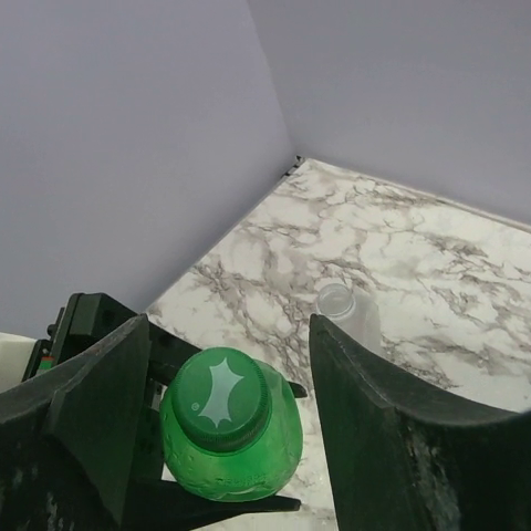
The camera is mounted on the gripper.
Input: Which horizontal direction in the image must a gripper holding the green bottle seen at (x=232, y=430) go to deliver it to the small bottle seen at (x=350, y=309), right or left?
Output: right
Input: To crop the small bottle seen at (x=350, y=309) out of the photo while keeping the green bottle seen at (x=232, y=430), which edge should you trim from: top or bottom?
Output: top
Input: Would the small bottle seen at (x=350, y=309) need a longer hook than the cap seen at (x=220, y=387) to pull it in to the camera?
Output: yes
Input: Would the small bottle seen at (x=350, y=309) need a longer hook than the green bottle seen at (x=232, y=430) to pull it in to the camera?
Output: yes
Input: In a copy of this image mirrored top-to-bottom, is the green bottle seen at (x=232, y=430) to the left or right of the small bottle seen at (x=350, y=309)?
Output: left
